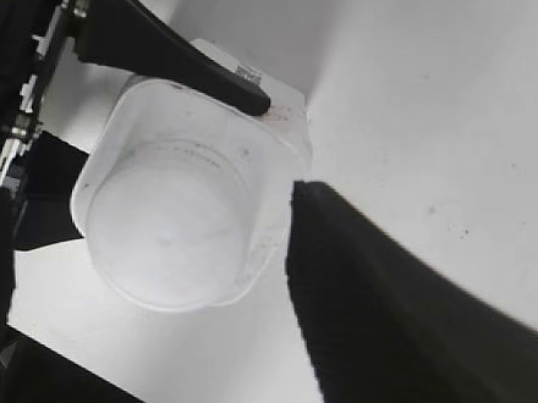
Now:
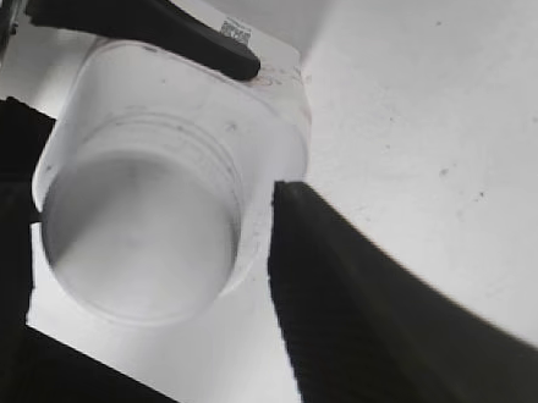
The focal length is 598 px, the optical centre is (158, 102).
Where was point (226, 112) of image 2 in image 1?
[240, 141]
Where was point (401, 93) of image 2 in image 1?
[393, 137]
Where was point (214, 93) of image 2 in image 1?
[230, 125]
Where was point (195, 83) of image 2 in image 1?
[214, 116]
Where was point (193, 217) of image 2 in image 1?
[212, 224]
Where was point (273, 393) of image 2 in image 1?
out of view
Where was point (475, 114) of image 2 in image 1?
[459, 158]
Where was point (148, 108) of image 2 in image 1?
[175, 135]
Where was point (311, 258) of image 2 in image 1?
on the gripper
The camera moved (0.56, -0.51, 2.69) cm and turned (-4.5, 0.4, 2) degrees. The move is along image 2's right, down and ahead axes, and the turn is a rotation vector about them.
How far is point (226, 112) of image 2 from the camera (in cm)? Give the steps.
Match in image 1: (240, 141)
Lens distortion: small
With the camera's turn undone = (240, 141) rotated by (4.5, -0.4, -2) degrees = (236, 91)
Disparity in y = 91 - 112 = -21 px
Pixels from centre = 91 - 102 = -11 px
Depth = (focal length · move down - pixels from centre · move ahead) / disparity = (598 · (-0.51) - (-11) · 2.69) / (-21) = (-304.98 - (-29.59)) / (-21) = -275.39 / (-21) = 13.1 cm
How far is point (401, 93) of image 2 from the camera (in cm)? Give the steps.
Match in image 1: (393, 137)
Lens distortion: small
With the camera's turn undone = (393, 137) rotated by (4.5, -0.4, -2) degrees = (388, 82)
Disparity in x = 388 - 401 = -13 px
Pixels from centre = 388 - 158 = 230 px
Depth = (focal length · move right - pixels from centre · move ahead) / disparity = (598 · 0.56 - 230 · 2.69) / (-13) = (334.88 - 618.7) / (-13) = -283.82 / (-13) = 21.8 cm
